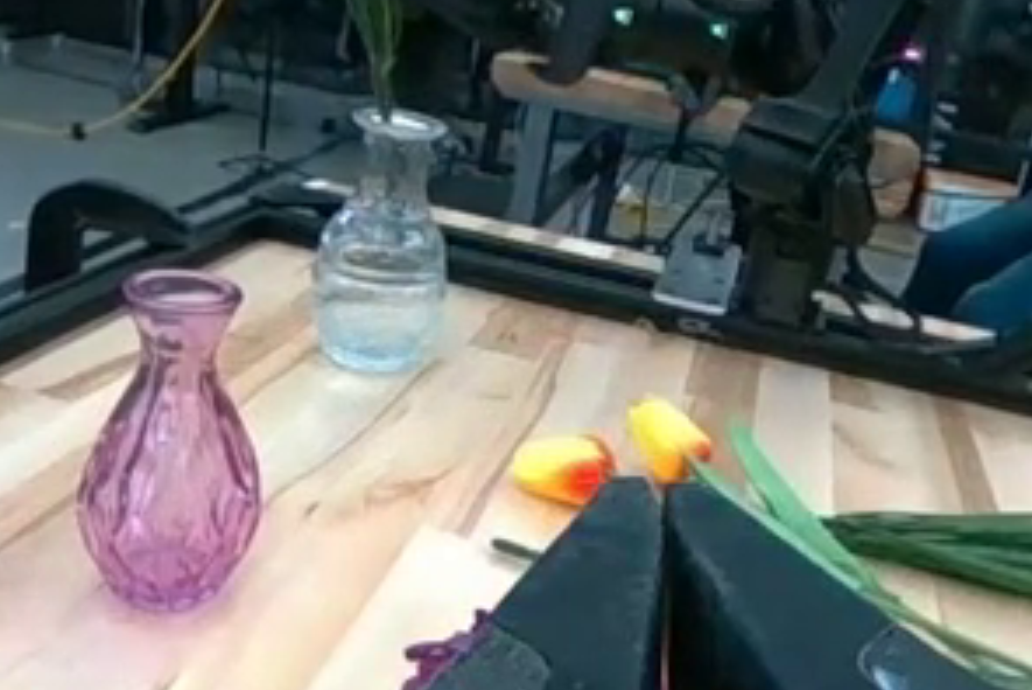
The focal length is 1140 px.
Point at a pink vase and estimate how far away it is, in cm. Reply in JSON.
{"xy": [173, 485], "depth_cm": 36.9}
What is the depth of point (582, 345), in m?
0.710
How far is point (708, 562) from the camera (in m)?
0.086
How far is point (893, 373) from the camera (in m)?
0.743
